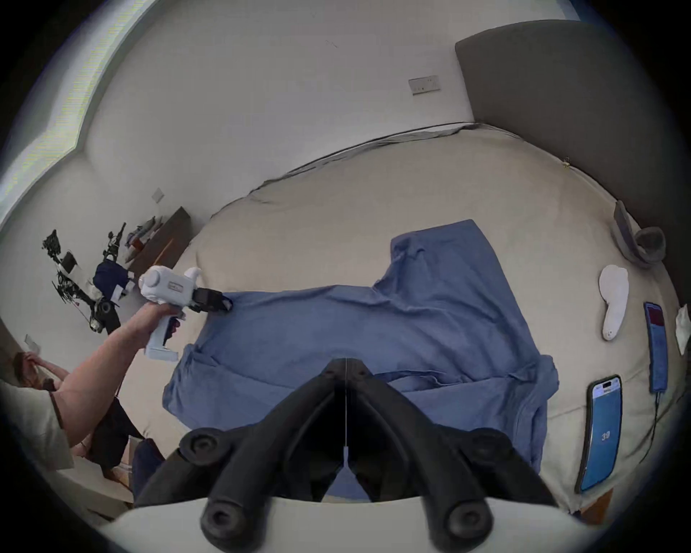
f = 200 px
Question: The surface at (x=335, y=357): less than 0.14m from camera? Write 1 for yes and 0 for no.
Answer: 0

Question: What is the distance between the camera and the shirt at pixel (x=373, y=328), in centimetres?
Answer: 28.8cm.

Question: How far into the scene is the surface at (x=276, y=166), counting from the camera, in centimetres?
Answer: 117.0cm.

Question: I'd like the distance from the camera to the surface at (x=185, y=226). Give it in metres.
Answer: 1.409m.

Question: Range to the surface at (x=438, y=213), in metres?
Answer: 0.392m.

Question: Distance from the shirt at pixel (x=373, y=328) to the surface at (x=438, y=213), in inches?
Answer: 11.1in.

